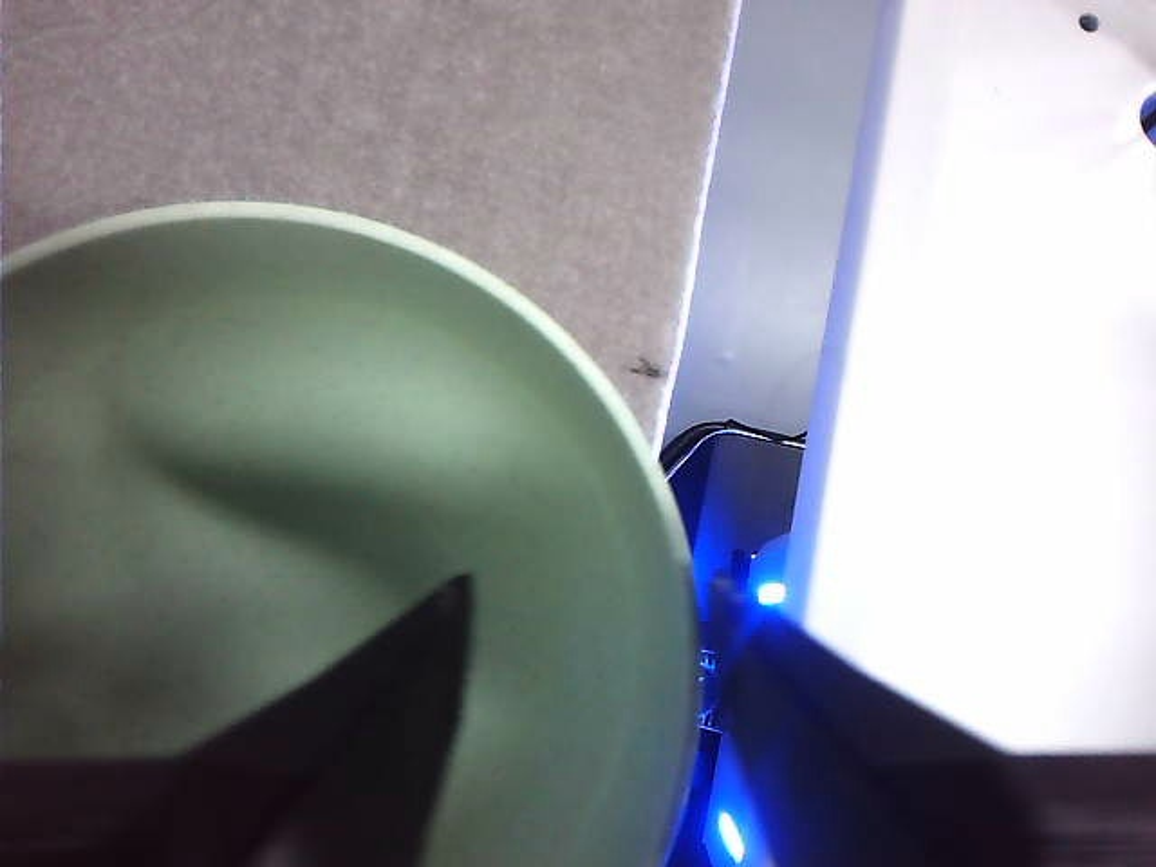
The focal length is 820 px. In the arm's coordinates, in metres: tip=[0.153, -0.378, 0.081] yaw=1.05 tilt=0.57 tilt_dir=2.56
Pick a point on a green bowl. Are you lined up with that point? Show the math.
Green bowl: at (273, 416)
Spot straight below the gripper: (584, 602)
Error right in the image ≈ -0.069 m
Error up in the image ≈ 0.041 m
Image right, in the arm's axes = (cos(yaw), sin(yaw)) = (cos(1.05), sin(1.05)) = (0.498, 0.867)
Image up, in the arm's axes = (-sin(yaw), cos(yaw)) = (-0.867, 0.498)
Move = error right * image right + error up * image up = -0.069 * (0.498, 0.867) + 0.041 * (-0.867, 0.498) = (-0.070, -0.039) m
New position = tip + move = (0.153, -0.378) + (-0.070, -0.039) = (0.083, -0.417) m
Length of the move = sqrt((-0.070)^2 + (-0.039)^2) = 0.080 m
Lined up (within 0.02 m)? 0.080 >= 0.02, so no
